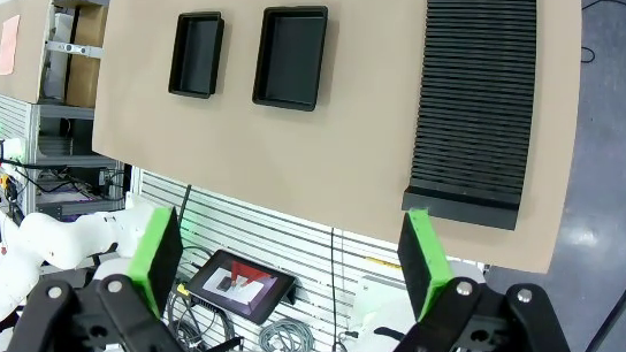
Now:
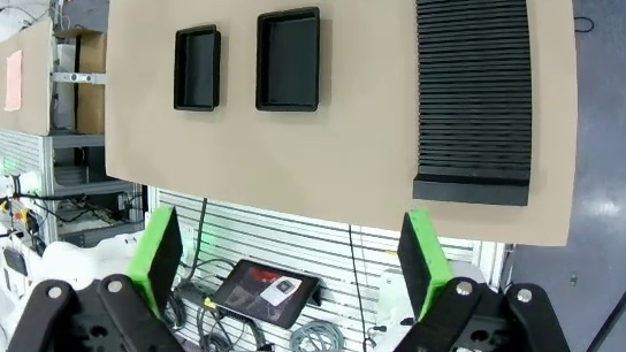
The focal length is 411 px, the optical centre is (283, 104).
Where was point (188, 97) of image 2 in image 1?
[184, 81]
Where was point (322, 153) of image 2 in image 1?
[314, 154]
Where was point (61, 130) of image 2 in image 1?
[50, 99]
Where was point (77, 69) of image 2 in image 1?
[73, 40]
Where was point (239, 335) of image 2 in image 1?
[209, 325]
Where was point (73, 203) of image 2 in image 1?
[54, 173]
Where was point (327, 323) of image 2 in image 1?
[298, 323]
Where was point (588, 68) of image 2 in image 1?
[584, 98]
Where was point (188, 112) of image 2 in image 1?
[182, 97]
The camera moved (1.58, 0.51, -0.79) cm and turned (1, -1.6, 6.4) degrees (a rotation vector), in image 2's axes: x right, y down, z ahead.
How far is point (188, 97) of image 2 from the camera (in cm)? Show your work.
In image 1: (184, 81)
Lens distortion: small
Without the rotation = (184, 81) rotated by (-1, 1.6, -6.4) degrees = (195, 99)
Parallax in x = 195 - 188 = 7 px, too small to triangulate
Depth ≈ 96.3 cm
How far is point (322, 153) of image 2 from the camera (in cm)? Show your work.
In image 1: (314, 154)
Lens distortion: small
Without the rotation = (314, 154) rotated by (-1, 1.6, -6.4) degrees = (331, 157)
Parallax in x = 331 - 322 = 9 px, too small to triangulate
Depth ≈ 74.9 cm
